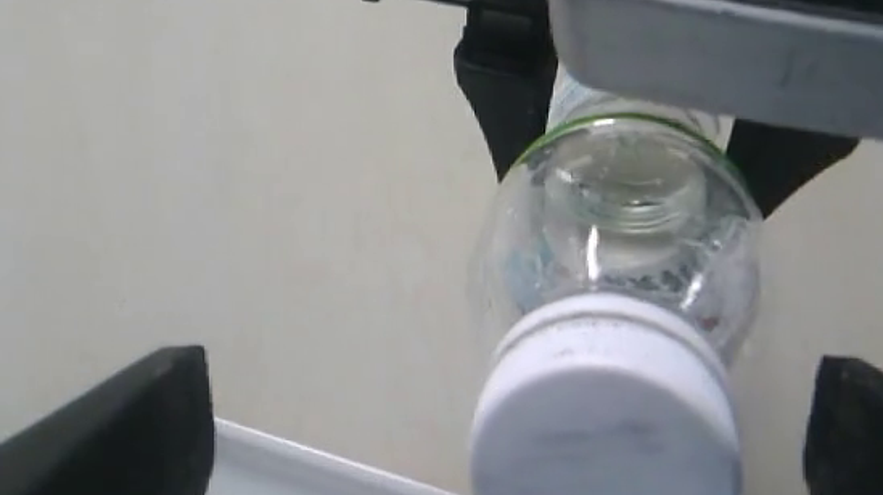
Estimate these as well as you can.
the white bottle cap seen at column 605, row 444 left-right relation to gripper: right
